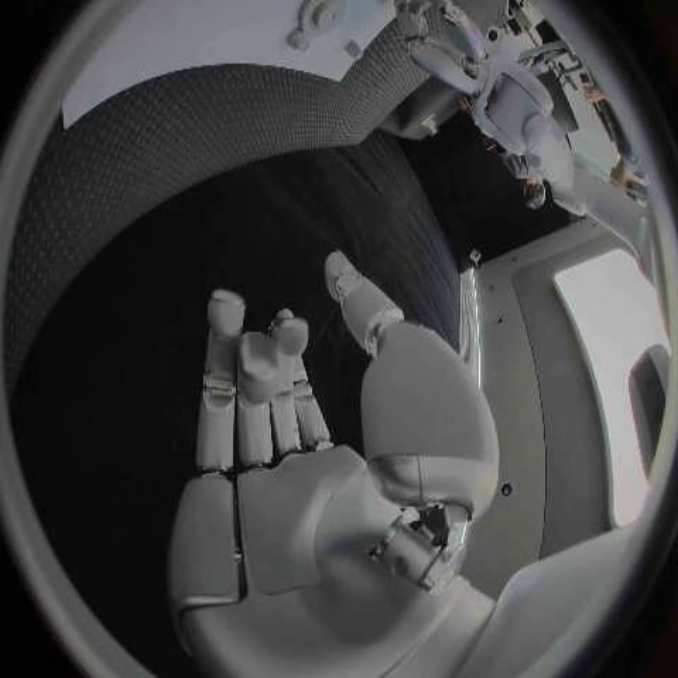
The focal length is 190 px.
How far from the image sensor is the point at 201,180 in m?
0.220

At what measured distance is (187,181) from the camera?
0.641 feet

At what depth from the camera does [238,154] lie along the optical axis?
0.243 metres
